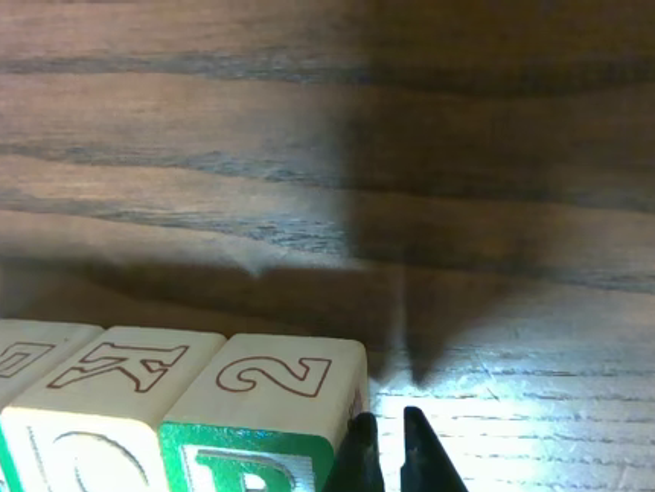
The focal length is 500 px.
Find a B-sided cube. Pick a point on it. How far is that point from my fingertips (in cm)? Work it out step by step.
Where the fingertips would meet: at (376, 452), depth ≈ 9.5 cm
B-sided cube: at (252, 431), depth ≈ 8.0 cm
Ahead = object depth - fingertip depth = 8.0 - 9.5 = -1.5 cm
Right of the fingertips ≈ -2.0 cm
Down from the fingertips ≈ -0.9 cm
Total distance = √(ahead² + right² + down²) = √((-1.5)² + (-2.0)² + (-0.9)²) = 2.7 cm
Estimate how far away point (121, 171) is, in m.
0.098
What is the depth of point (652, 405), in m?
0.098
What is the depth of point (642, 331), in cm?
9.3
